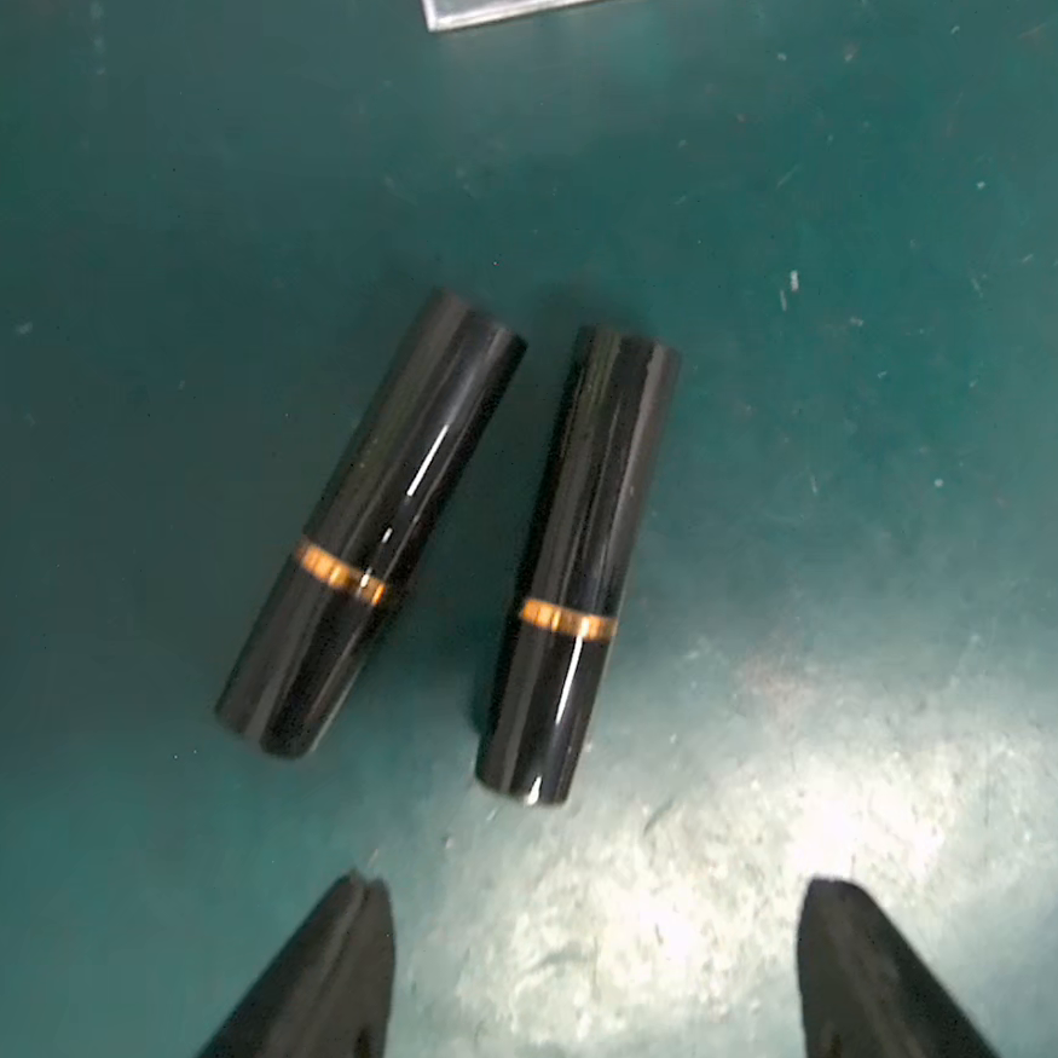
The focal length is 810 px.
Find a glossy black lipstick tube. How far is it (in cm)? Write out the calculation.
Position in the image: (357, 554)
Edges: (256, 745), (482, 312)
Apparent span = sqrt((482 - 256)**2 + (745 - 312)**2) = 488 px
Real span ~ 7.9 cm
Depth = focal length * real span / apparent span = 810 * 7.9 / 488 = 13.1 cm
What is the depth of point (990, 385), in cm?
16.5
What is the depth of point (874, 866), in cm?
16.4
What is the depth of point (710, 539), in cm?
15.9
